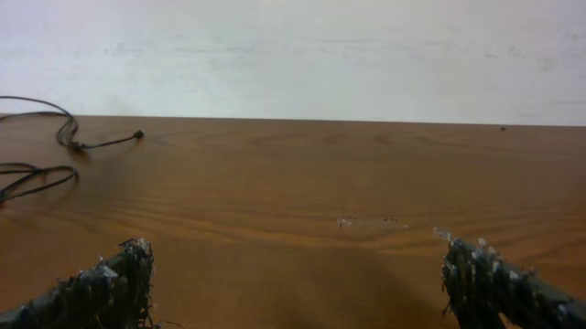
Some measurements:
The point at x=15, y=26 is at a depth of fifty-nine centimetres.
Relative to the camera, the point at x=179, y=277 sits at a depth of twenty-nine centimetres.
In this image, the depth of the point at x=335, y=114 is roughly sixty centimetres.
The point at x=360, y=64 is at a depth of fifty-five centimetres.
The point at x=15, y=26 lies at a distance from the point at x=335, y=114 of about sixty-seven centimetres.
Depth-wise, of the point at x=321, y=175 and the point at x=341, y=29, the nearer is the point at x=321, y=175.
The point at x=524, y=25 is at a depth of forty-nine centimetres.
